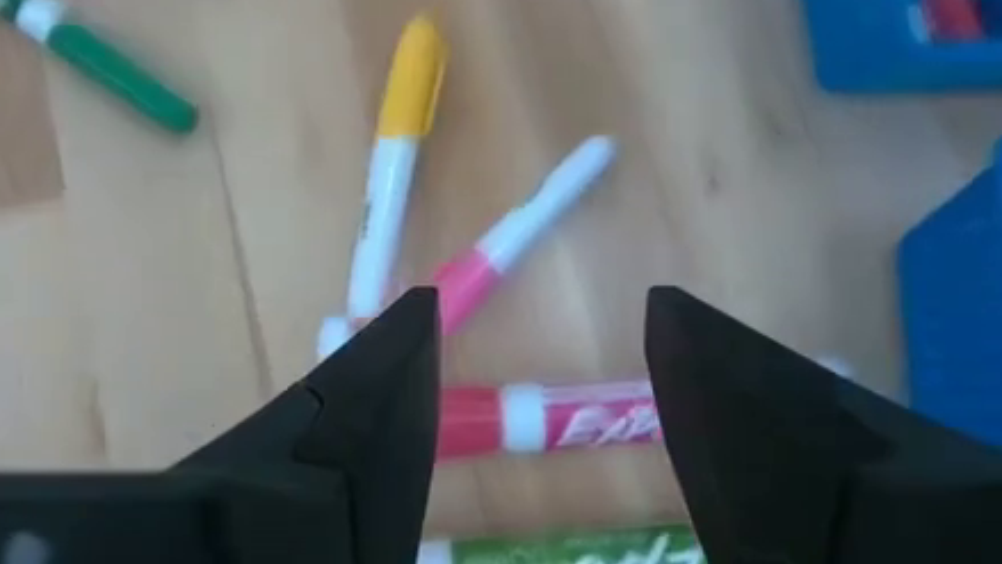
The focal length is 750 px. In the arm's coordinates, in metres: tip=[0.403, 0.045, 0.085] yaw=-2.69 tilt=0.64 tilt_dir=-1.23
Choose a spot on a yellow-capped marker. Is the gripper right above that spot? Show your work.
Yellow-capped marker: at (391, 167)
Going straight down, the gripper lands at: (481, 350)
Gap right in the picture ≈ -0.027 m
Gap up in the picture ≈ 0.048 m
Picture right, in the arm's axes = (cos(yaw), sin(yaw)) = (cos(-2.69), sin(-2.69)) = (-0.900, -0.436)
Picture up, in the arm's axes = (-sin(yaw), cos(yaw)) = (0.436, -0.900)
Move = gap right · picture right + gap up · picture up = -0.027 · (-0.900, -0.436) + 0.048 · (0.436, -0.900) = (0.045, -0.031) m
Target = tip + move = (0.403, 0.045) + (0.045, -0.031) = (0.448, 0.014) m
Length of the move = √(0.045² + (-0.031)²) = 0.055 m
Lined up (within 0.02 m)? 0.055 ≥ 0.02, so no
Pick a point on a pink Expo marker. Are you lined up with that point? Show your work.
Pink Expo marker: at (539, 421)
Going straight down, the gripper lands at: (481, 350)
Gap right in the picture ≈ 0.013 m
Gap up in the picture ≈ -0.019 m
Picture right, in the arm's axes = (cos(yaw), sin(yaw)) = (cos(-2.69), sin(-2.69)) = (-0.900, -0.436)
Picture up, in the arm's axes = (-sin(yaw), cos(yaw)) = (0.436, -0.900)
Move = gap right · picture right + gap up · picture up = 0.013 · (-0.900, -0.436) + (-0.019) · (0.436, -0.900) = (-0.020, 0.011) m
Target = tip + move = (0.403, 0.045) + (-0.020, 0.011) = (0.383, 0.056) m
Length of the move = √((-0.020)² + 0.011²) = 0.023 m
Lined up (within 0.02 m)? 0.023 ≥ 0.02, so no
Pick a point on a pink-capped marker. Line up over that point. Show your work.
Pink-capped marker: at (516, 229)
Going straight down, the gripper lands at: (481, 350)
Gap right in the picture ≈ 0.009 m
Gap up in the picture ≈ 0.032 m
Picture right, in the arm's axes = (cos(yaw), sin(yaw)) = (cos(-2.69), sin(-2.69)) = (-0.900, -0.436)
Picture up, in the arm's axes = (-sin(yaw), cos(yaw)) = (0.436, -0.900)
Move = gap right · picture right + gap up · picture up = 0.009 · (-0.900, -0.436) + 0.032 · (0.436, -0.900) = (0.006, -0.033) m
Target = tip + move = (0.403, 0.045) + (0.006, -0.033) = (0.409, 0.012) m
Length of the move = √(0.006² + (-0.033)²) = 0.034 m
Already lined up (within 0.02 m)? 0.034 ≥ 0.02, so no
